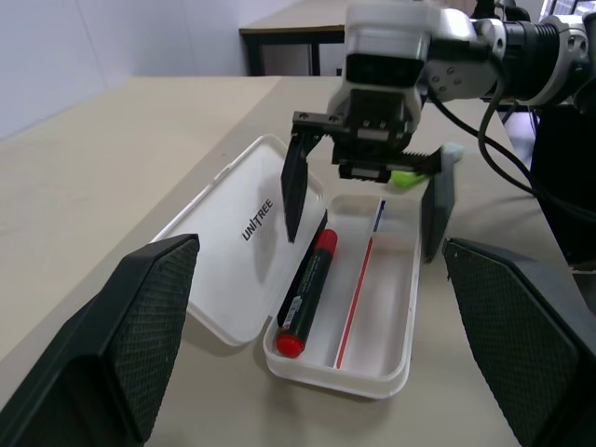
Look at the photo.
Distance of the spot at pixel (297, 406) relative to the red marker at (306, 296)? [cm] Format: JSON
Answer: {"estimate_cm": 6.8}
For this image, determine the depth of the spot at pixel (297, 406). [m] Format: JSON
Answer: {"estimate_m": 0.199}
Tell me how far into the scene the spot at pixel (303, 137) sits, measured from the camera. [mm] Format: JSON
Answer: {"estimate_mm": 242}
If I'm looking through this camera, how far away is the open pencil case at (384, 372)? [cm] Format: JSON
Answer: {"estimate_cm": 21.1}
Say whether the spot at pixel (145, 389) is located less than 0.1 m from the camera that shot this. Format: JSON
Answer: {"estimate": true}
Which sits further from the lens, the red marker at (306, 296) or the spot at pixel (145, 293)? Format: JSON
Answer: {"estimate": "red marker at (306, 296)"}
